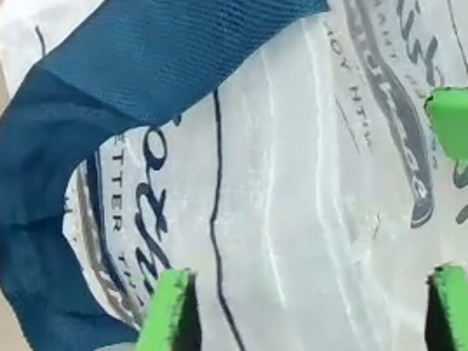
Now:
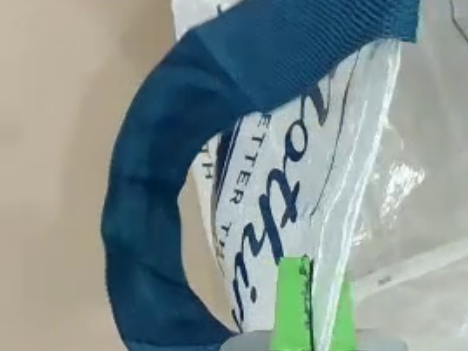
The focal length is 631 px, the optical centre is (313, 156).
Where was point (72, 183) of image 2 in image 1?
out of view
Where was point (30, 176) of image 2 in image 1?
out of view
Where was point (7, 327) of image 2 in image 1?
out of view
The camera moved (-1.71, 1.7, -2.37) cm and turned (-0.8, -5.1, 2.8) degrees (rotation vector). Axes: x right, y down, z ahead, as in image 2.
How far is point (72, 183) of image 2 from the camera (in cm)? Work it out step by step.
Match in image 1: out of view, so can't triangulate
Depth ≈ 37.6 cm
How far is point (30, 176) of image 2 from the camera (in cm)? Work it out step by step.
Match in image 1: out of view, so can't triangulate
Depth ≈ 36.6 cm
